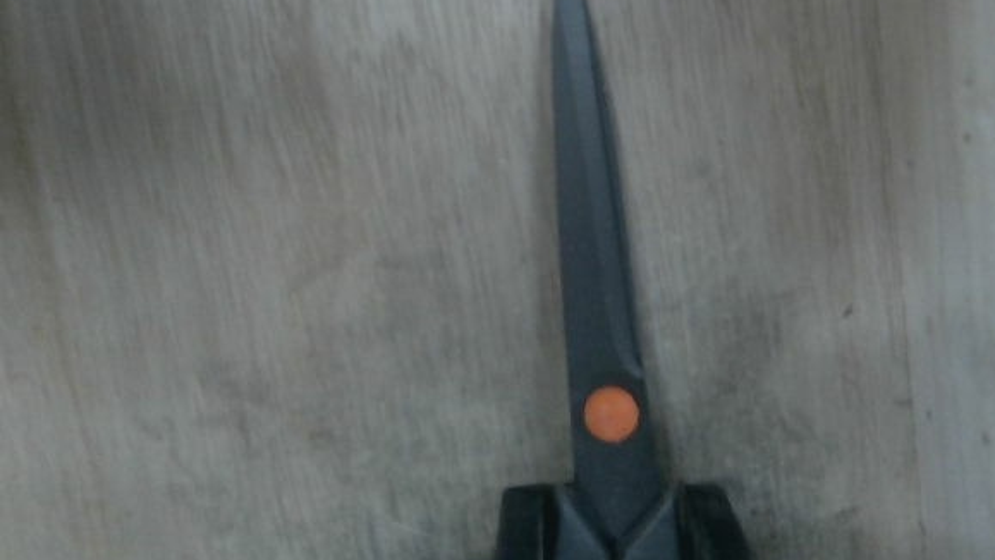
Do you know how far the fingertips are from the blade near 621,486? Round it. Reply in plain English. It measures 2 cm.
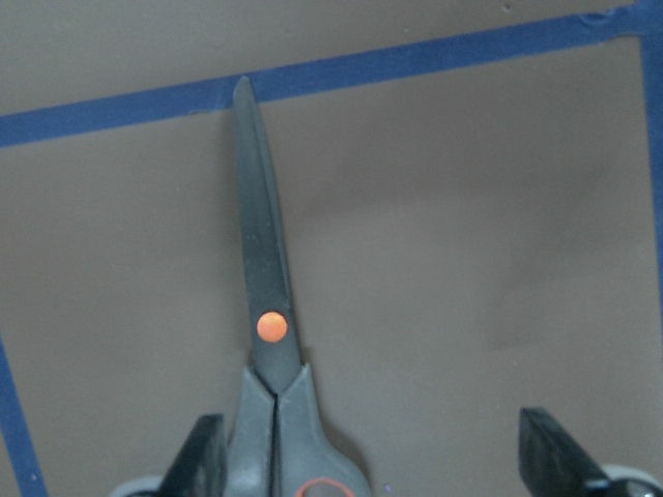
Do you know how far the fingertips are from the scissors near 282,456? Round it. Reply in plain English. It measures 3 cm.
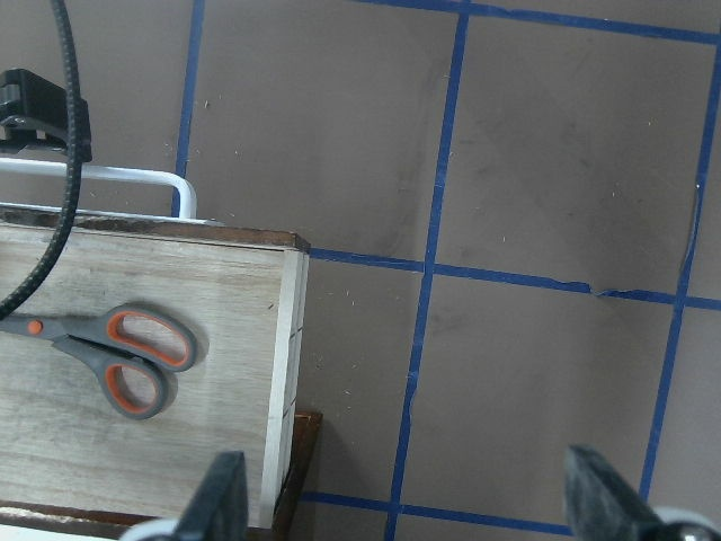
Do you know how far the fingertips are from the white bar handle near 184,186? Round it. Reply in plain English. It measures 26 cm.
